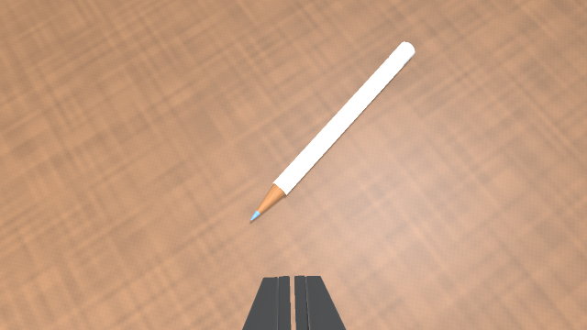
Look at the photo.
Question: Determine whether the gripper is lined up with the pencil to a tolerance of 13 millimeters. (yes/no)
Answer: no

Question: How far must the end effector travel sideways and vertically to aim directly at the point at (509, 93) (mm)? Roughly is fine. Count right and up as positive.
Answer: +109, +15

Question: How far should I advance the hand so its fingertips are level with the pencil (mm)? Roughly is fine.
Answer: 116

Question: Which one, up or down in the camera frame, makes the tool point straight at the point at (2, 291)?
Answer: down

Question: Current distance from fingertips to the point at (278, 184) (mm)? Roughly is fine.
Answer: 101

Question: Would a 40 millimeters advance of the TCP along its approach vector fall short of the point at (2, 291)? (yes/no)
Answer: yes

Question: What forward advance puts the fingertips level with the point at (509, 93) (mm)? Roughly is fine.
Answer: 129

